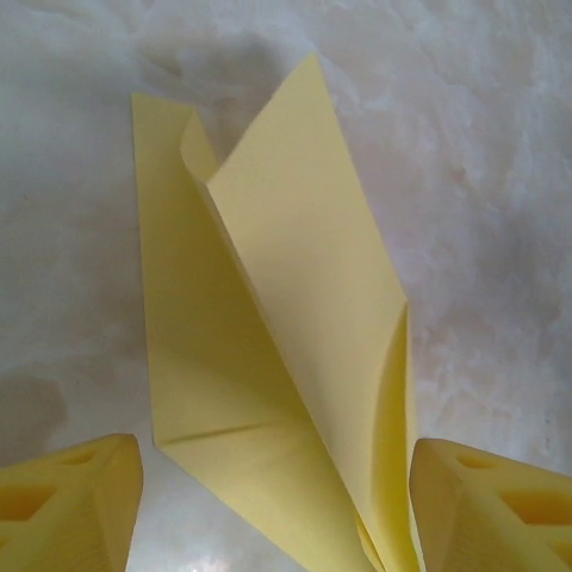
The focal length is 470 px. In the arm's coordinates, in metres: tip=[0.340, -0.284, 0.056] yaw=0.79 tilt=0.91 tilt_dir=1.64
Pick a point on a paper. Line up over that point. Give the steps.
Paper: at (244, 390)
Where the gripper would land: (179, 439)
Gap right in the picture ≈ 0.021 m
Gap up in the picture ≈ 0.013 m
Picture right, in the arm's axes = (cos(yaw), sin(yaw)) = (cos(0.79), sin(0.79)) = (0.704, 0.710)
Picture up, in the arm's axes = (-sin(yaw), cos(yaw)) = (-0.710, 0.704)
Move = gap right × picture right + gap up × picture up = 0.021 × (0.704, 0.710) + 0.013 × (-0.710, 0.704) = (0.006, 0.024) m
Target = tip + move = (0.340, -0.284) + (0.006, 0.024) = (0.346, -0.260) m
Length of the move = √(0.006² + 0.024²) = 0.025 m
Already lined up (within 0.02 m)? 0.025 ≥ 0.02, so no
